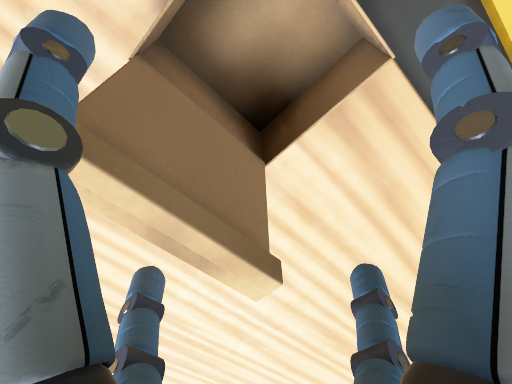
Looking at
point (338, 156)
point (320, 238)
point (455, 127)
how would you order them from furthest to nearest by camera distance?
point (320, 238)
point (338, 156)
point (455, 127)

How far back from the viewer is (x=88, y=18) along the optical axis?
318 mm

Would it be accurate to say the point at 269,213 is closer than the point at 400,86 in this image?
No

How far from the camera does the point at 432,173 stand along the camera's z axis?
0.438 meters

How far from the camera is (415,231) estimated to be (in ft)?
1.663

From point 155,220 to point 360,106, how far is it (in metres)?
0.310

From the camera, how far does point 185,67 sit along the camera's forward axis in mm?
337

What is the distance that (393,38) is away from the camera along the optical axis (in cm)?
35.6

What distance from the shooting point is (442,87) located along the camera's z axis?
7.5 cm

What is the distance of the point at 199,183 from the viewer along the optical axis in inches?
8.30

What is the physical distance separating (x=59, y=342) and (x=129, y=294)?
12.5 centimetres

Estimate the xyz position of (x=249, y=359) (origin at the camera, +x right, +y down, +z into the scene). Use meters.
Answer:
(-0.016, 0.421, 0.773)

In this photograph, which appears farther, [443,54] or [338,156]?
[338,156]

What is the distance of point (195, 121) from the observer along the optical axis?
263 mm

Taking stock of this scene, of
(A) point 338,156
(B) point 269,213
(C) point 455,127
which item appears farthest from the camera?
(B) point 269,213

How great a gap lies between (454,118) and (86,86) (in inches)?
15.57

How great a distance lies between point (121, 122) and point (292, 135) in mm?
174

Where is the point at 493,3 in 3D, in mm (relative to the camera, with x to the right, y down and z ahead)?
(244, -194, 317)

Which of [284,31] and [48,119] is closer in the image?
[48,119]

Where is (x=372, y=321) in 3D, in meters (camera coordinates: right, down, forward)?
(0.052, 0.058, 0.137)

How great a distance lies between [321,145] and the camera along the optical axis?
1.343 feet

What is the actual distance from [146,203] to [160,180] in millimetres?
18

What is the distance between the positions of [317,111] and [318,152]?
0.118 meters
